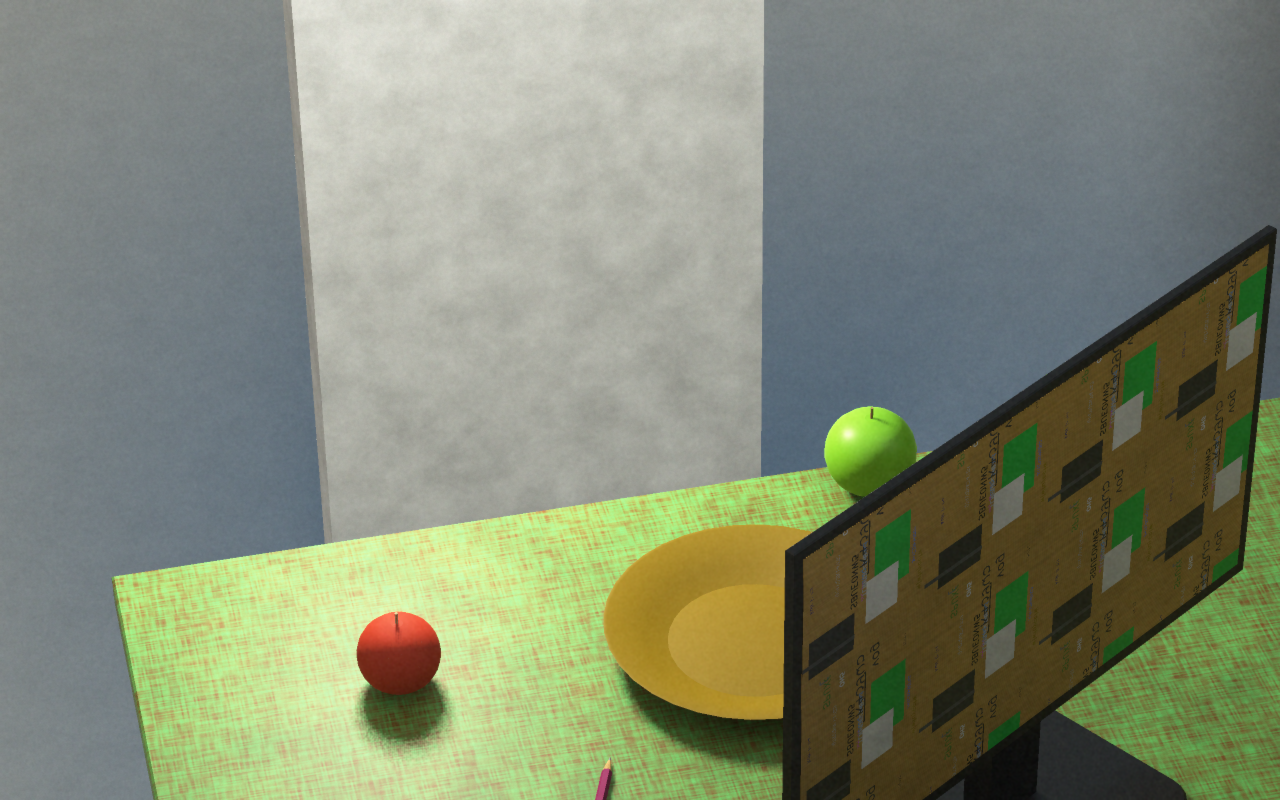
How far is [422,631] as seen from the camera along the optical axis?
10.038 ft

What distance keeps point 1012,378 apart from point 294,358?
902 mm

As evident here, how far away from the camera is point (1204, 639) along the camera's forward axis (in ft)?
10.25

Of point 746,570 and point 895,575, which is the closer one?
point 895,575

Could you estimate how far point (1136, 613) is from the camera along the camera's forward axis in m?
2.95

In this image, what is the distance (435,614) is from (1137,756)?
56.7cm

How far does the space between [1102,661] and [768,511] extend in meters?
0.41

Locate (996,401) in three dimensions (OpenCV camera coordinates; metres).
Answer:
(0.441, 0.002, 4.930)

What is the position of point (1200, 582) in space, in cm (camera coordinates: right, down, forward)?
(42.2, 13.8, 300.2)

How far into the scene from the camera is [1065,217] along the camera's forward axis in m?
5.25

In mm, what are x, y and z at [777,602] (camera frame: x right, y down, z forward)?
(109, 161, 3161)

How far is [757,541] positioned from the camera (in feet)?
10.50

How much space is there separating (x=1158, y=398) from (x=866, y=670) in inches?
12.42

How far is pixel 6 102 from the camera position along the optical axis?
5.51 metres

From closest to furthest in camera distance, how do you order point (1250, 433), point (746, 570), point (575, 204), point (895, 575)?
1. point (895, 575)
2. point (1250, 433)
3. point (746, 570)
4. point (575, 204)

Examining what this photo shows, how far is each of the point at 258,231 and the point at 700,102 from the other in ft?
4.00

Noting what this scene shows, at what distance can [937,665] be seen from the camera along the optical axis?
9.062 ft

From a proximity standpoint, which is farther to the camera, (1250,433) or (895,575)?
(1250,433)

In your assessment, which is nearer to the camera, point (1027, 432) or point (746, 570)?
point (1027, 432)

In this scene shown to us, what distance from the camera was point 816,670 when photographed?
8.682 ft

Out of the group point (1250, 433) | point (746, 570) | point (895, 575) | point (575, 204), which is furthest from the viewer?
point (575, 204)

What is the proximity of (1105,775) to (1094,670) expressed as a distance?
0.10 m

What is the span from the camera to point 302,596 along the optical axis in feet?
10.44
